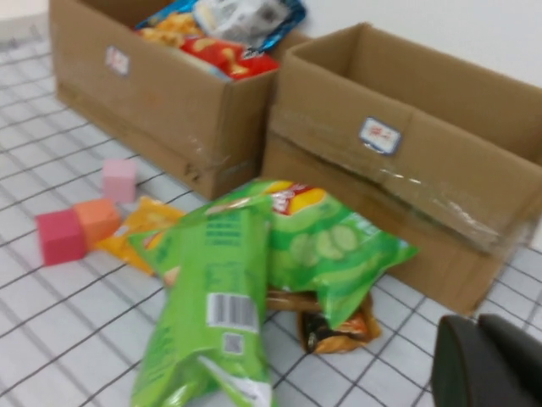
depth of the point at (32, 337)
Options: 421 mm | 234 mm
421 mm

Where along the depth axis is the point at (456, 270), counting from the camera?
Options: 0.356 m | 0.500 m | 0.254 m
0.500 m

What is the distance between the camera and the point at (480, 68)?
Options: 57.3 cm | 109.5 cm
57.3 cm

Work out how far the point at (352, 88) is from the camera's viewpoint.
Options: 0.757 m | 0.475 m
0.475 m

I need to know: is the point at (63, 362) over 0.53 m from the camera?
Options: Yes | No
No

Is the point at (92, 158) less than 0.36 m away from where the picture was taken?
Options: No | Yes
No

